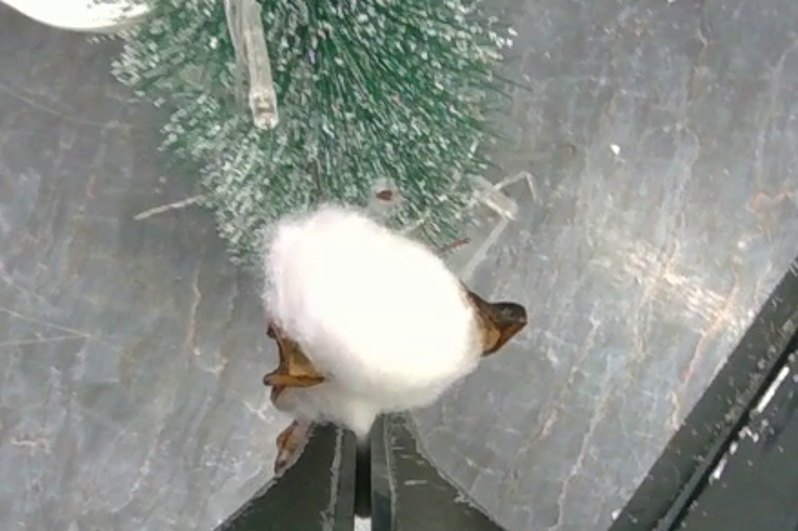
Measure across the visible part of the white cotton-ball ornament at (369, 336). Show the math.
Real size ≈ 3.0 cm
Edges: (266, 283), (457, 381)
Size in pixels = √((457 - 266)² + (381 - 283)²) = 215 px
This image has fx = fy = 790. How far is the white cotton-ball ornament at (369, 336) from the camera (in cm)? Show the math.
Depth = focal length × real size / size in pixels = 790 × 3.0 / 215 = 11.0 cm
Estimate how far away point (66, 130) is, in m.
0.467
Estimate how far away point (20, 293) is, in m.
0.465
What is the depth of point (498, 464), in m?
0.461
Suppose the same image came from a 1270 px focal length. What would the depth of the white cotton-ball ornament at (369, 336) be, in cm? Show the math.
Depth = focal length × real size / size in pixels = 1270 × 3.0 / 215 = 17.7 cm
